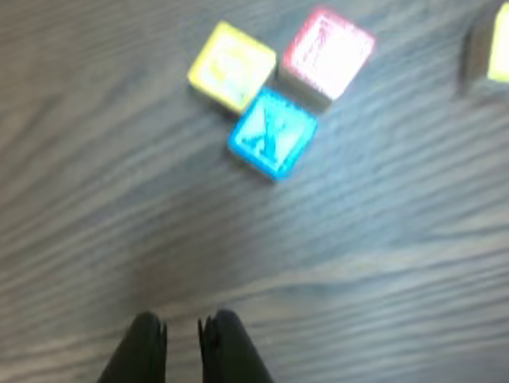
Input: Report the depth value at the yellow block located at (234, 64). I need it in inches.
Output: 9.1
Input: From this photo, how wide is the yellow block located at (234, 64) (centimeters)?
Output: 3.0
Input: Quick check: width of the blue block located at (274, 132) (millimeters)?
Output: 29
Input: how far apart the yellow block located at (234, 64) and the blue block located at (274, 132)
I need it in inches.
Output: 1.4
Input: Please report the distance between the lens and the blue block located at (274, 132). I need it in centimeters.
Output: 22.7
